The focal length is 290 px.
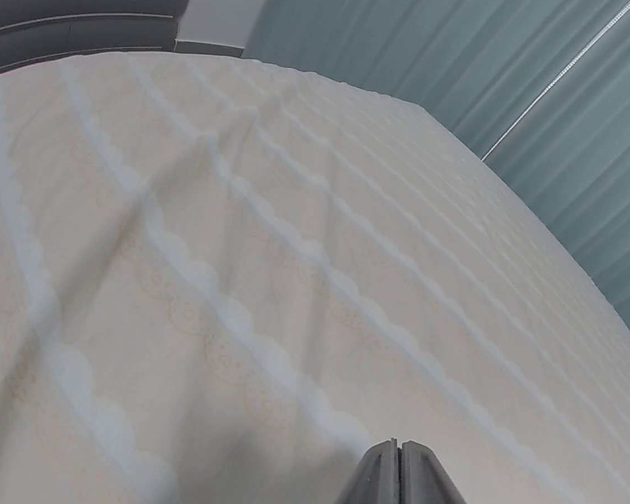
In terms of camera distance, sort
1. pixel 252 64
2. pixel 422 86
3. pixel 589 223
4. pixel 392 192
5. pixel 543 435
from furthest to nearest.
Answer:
pixel 422 86, pixel 589 223, pixel 252 64, pixel 392 192, pixel 543 435

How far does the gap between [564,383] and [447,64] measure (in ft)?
4.662

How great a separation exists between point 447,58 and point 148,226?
1.481m

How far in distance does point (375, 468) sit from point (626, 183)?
1500 millimetres

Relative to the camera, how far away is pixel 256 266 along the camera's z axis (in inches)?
7.12

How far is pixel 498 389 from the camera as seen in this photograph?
184 mm

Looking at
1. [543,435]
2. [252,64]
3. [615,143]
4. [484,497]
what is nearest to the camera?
[484,497]

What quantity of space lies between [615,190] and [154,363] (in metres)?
1.531

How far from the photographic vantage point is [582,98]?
0.805m

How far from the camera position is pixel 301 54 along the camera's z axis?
1663mm

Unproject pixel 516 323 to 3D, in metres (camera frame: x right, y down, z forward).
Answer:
(0.224, 0.077, 0.265)

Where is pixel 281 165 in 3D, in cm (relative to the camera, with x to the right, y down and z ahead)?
(-3.3, -8.1, 27.5)

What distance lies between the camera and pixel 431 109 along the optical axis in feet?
4.131

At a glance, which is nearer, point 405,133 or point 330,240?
point 330,240

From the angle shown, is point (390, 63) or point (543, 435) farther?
point (390, 63)

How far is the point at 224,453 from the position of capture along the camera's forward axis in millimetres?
105

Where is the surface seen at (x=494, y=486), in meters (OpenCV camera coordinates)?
(0.108, 0.152, 0.123)

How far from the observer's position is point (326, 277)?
0.197 meters

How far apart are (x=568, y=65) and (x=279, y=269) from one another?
145.2 centimetres

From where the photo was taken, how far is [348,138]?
1.298ft

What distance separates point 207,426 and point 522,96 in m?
1.470

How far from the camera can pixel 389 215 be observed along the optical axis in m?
0.293

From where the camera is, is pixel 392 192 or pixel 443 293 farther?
pixel 392 192
